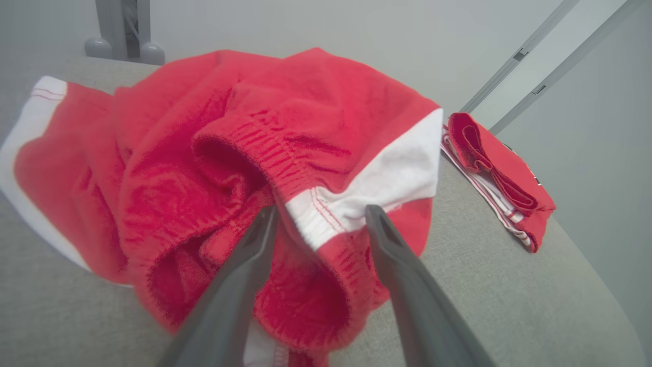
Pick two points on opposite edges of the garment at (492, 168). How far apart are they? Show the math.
Physical span ≈ 18.3 cm
Edge pixels: (450, 116), (544, 232)
Span in pixels = √((544 − 450)² + (232 − 116)²) = 149 px
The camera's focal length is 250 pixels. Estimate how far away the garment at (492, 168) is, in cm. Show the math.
Depth = focal length × physical span ÷ span in pixels = 250 × 18.3 ÷ 149 = 30.7 cm
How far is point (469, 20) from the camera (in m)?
0.633
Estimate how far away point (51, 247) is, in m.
0.104
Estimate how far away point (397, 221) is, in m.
0.118
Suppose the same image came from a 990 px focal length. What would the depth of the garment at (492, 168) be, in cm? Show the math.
Depth = focal length × physical span ÷ span in pixels = 990 × 18.3 ÷ 149 = 121.6 cm
